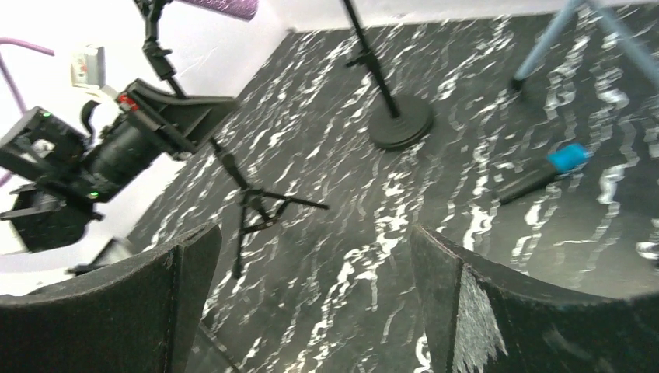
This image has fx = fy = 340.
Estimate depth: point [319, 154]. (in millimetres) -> 612mm
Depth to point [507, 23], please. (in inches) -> 22.3in
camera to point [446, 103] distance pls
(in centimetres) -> 53.3cm
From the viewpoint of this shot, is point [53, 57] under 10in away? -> nope
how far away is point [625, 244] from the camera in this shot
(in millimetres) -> 325mm
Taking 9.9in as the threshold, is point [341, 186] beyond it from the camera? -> yep
